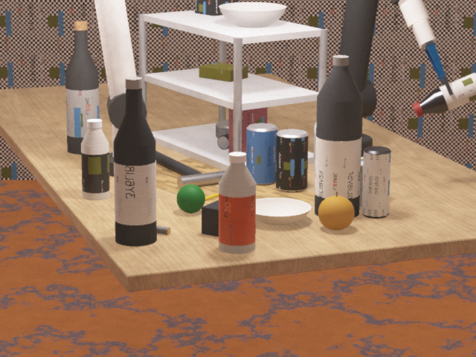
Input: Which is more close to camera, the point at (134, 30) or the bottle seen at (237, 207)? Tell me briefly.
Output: The nearer one is the bottle seen at (237, 207).
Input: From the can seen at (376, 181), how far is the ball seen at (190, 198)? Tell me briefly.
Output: It comes to 1.2 feet.
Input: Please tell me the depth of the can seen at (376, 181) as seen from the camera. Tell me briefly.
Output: Depth: 8.4 feet.
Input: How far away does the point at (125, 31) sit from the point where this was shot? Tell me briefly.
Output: 9.2 feet from the camera.
